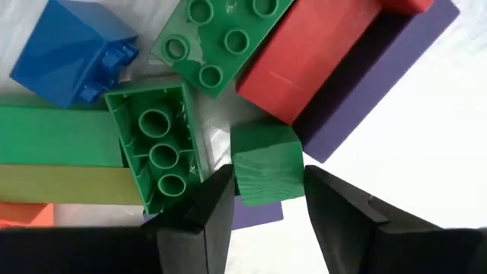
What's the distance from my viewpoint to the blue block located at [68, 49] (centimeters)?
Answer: 7.9
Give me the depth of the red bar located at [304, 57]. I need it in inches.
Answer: 3.9
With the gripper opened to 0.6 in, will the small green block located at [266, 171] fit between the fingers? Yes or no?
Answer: No
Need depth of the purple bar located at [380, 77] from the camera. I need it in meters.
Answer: 0.097
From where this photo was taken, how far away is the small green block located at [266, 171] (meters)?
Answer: 0.104
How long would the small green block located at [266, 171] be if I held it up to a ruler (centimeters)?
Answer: 4.1
